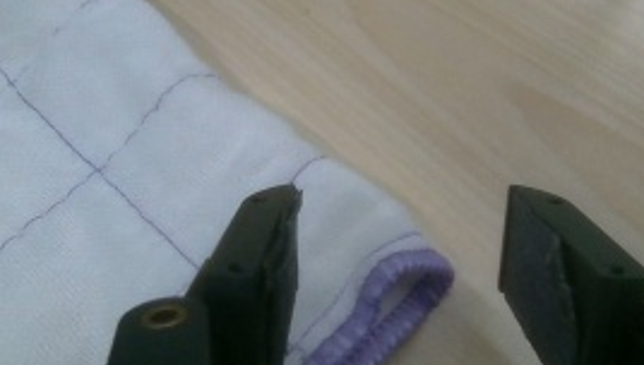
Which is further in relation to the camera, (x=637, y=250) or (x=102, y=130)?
(x=102, y=130)

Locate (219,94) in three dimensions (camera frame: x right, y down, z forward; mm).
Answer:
(-30, -26, 155)

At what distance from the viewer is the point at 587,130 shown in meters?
0.147

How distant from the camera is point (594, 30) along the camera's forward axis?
0.162 meters

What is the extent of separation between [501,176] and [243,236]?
8.9cm

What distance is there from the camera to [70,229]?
0.486 ft

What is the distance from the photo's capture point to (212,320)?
0.228 ft

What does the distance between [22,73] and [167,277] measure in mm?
96

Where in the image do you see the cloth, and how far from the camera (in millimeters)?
[13, 154], 161 millimeters

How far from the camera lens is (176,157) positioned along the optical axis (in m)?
0.150

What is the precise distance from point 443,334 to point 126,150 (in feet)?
0.336

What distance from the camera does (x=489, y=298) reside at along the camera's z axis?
0.426ft

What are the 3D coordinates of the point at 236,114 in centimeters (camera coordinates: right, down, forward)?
(-2.4, -1.9, 15.1)

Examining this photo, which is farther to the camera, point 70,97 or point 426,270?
point 70,97

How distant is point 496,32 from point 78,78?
132 mm

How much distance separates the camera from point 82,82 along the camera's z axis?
165 mm

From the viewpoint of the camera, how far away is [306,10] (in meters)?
0.178

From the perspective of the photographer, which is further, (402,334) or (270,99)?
(270,99)
